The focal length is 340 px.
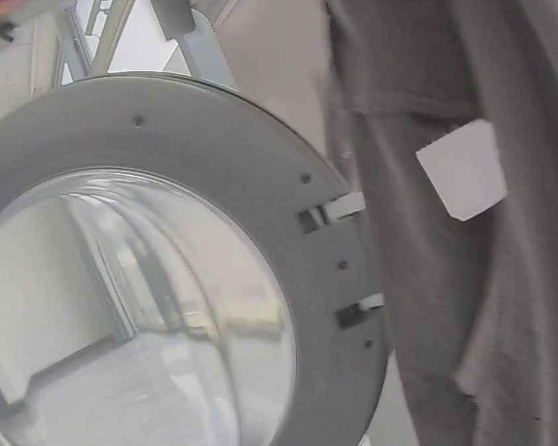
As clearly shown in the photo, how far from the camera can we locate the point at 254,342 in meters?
0.238

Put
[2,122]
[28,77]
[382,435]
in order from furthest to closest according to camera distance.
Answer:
[28,77] → [382,435] → [2,122]

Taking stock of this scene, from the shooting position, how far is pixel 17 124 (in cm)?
23.3

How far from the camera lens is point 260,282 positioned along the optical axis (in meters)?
0.238

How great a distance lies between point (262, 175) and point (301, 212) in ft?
0.121

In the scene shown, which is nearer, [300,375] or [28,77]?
[300,375]

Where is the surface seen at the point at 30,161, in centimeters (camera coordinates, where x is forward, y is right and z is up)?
(23.4, -19.1, 5.6)

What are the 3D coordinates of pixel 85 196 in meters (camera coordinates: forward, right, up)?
(0.237, -0.143, 0.024)

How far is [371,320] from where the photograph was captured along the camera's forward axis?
237 mm

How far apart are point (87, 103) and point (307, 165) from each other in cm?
17.0

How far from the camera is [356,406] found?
0.773 feet

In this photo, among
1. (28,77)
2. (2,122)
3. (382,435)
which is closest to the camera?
(2,122)

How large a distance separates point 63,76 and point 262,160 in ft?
12.239

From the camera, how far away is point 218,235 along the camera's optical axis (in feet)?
0.784

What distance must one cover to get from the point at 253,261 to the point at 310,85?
15.3cm

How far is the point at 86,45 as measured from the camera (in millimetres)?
2269

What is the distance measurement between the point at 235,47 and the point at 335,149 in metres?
0.147

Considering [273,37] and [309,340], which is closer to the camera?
[309,340]

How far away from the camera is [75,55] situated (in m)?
2.458

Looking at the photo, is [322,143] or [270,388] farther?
[322,143]

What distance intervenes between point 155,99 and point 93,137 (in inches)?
2.10

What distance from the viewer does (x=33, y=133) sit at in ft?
0.769

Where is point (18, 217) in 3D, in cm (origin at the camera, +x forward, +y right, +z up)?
(23.2, -20.3, 1.3)
